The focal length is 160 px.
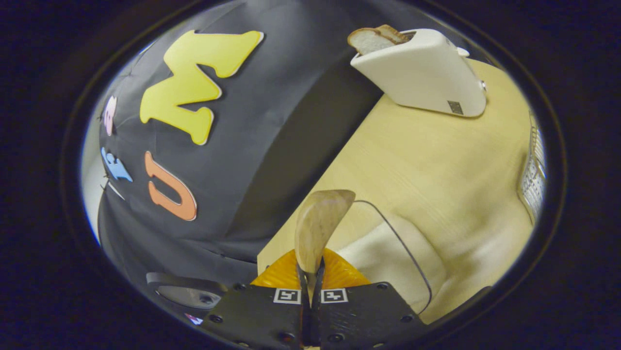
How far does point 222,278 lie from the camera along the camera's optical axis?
63.7 centimetres

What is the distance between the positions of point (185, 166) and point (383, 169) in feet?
1.713

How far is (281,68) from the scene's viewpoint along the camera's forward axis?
9.38 inches

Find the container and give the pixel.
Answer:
(388, 257)

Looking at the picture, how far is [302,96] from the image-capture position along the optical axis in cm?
29.7

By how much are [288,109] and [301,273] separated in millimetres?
348

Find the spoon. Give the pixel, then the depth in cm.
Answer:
(320,221), 9.3 cm

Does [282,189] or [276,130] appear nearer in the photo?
[276,130]

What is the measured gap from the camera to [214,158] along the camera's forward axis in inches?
14.56

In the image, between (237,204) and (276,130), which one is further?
(237,204)

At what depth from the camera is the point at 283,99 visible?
0.295 meters

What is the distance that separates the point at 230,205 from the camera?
0.492 meters

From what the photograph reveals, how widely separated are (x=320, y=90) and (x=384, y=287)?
387 mm

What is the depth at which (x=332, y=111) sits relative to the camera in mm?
342

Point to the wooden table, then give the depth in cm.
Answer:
[436,160], 19.4 cm

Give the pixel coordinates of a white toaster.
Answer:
(422, 73)

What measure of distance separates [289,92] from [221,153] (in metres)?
0.242

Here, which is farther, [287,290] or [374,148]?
[374,148]

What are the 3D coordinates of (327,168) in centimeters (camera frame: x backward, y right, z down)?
(-46.1, 5.8, -6.8)

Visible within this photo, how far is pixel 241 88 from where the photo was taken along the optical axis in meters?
0.258

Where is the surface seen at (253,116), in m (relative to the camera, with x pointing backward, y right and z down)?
(-0.313, -0.123, -0.186)
